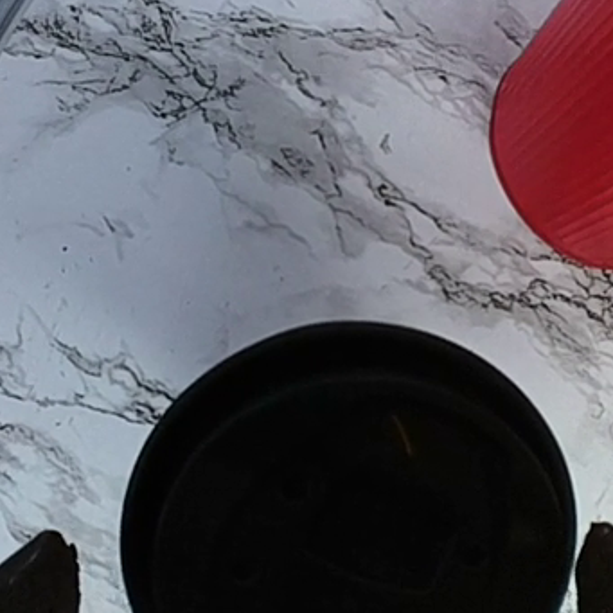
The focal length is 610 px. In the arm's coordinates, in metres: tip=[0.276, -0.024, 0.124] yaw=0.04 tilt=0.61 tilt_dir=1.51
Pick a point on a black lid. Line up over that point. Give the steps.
Black lid: at (351, 502)
Spot straight below the gripper: (325, 566)
Gap right in the image ≈ 0.004 m
Gap up in the image ≈ 0.012 m
Image right, in the arm's axes = (cos(yaw), sin(yaw)) = (cos(0.04), sin(0.04)) = (0.999, 0.040)
Image up, in the arm's axes = (-sin(yaw), cos(yaw)) = (-0.040, 0.999)
Move = gap right * image right + gap up * image up = 0.004 * (0.999, 0.040) + 0.012 * (-0.040, 0.999) = (0.004, 0.012) m
Goal = tip + move = (0.276, -0.024) + (0.004, 0.012) = (0.280, -0.012) m
Distance to move = sqrt(0.004^2 + 0.012^2) = 0.013 m
Lined up already (within 0.02 m)? 0.013 < 0.02, so yes
